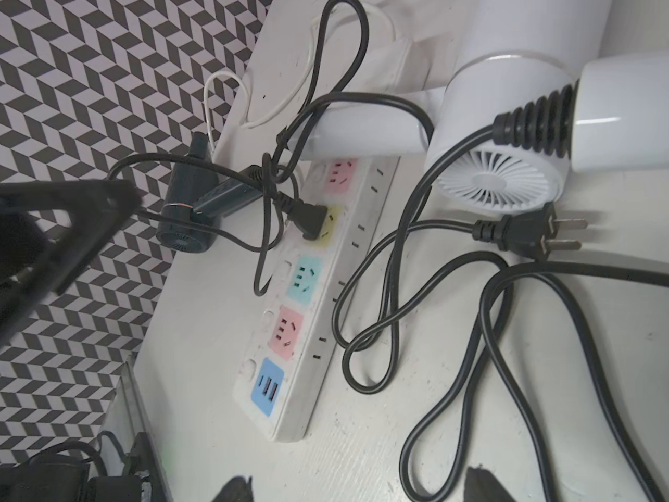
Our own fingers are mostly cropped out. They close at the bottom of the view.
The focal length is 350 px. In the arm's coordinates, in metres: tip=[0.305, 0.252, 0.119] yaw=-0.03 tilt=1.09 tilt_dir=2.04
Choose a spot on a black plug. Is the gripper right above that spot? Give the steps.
Black plug: at (524, 234)
Going straight down, the gripper lands at: (491, 478)
Offset right in the image ≈ 0.041 m
Offset up in the image ≈ 0.101 m
Image right, in the arm's axes = (cos(yaw), sin(yaw)) = (cos(-0.03), sin(-0.03)) = (1.000, -0.030)
Image up, in the arm's axes = (-sin(yaw), cos(yaw)) = (0.030, 1.000)
Move = offset right · image right + offset up · image up = 0.041 · (1.000, -0.030) + 0.101 · (0.030, 1.000) = (0.044, 0.100) m
Goal = tip + move = (0.305, 0.252) + (0.044, 0.100) = (0.349, 0.352) m
Length of the move = √(0.044² + 0.100²) = 0.109 m
Lined up (within 0.02 m)? 0.109 ≥ 0.02, so no
